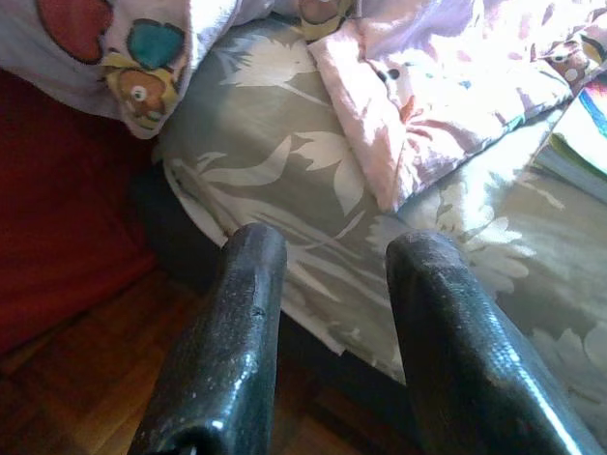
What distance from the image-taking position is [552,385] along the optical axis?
0.05 m

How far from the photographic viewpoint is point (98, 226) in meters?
0.53

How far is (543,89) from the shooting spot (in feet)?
1.01

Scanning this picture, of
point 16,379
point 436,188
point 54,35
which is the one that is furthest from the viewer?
point 16,379

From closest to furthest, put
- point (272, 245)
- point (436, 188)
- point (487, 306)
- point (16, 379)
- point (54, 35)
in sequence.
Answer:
point (487, 306)
point (272, 245)
point (436, 188)
point (54, 35)
point (16, 379)

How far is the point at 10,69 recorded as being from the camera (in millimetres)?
333

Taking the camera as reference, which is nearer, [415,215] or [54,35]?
[415,215]

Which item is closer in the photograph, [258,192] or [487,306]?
[487,306]

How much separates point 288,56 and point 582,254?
25.3 cm

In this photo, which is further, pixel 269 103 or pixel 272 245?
pixel 269 103

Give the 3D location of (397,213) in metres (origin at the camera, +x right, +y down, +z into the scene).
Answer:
(0.066, -0.010, 0.271)

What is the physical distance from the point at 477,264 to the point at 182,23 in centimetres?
26.5

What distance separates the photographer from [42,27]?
12.23 inches

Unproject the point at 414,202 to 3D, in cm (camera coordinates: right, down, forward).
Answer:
(7.6, -1.8, 26.7)

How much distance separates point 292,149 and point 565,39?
0.884ft

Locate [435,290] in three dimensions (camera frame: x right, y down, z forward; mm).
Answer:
(24, 11, 70)

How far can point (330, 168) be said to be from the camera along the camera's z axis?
11.29 inches

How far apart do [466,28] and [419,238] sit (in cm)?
31.2

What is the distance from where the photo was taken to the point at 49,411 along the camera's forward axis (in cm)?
50.9

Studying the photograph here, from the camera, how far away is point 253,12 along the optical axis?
30.7cm

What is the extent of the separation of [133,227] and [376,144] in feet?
1.45

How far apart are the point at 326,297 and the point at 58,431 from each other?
1.354 ft

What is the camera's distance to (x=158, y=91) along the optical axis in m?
0.29
